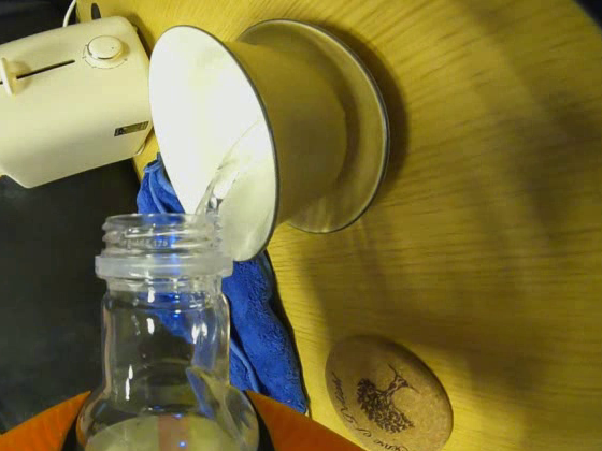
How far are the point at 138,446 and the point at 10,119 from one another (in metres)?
0.251

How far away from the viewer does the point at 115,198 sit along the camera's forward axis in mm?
424

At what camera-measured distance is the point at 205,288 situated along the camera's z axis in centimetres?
8.6

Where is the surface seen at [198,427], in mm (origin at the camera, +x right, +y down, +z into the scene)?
(-23, 63, 76)

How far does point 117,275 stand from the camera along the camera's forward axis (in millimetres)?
77

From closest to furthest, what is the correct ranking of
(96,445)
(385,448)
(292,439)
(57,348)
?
(96,445), (292,439), (385,448), (57,348)

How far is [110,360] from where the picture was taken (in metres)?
0.078

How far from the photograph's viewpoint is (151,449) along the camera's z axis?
67 millimetres

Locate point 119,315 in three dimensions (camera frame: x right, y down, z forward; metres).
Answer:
(-0.046, 0.027, 0.078)

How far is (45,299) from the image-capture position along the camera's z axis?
1.194 feet

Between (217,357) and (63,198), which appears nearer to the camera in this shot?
(217,357)

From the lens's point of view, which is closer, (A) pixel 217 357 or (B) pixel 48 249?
(A) pixel 217 357

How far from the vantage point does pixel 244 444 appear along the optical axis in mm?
82

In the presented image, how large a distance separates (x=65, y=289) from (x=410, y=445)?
45.9cm

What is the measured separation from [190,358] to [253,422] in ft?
0.114

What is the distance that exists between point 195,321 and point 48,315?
0.431 meters

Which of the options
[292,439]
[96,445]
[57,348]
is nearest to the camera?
[96,445]

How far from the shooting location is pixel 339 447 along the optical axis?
0.085 m

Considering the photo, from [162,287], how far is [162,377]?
0.029 m

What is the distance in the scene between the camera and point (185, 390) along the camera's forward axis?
80 mm

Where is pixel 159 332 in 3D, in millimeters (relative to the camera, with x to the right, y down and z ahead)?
(-35, 32, 80)

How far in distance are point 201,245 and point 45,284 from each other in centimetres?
43.2

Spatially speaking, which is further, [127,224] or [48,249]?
[48,249]
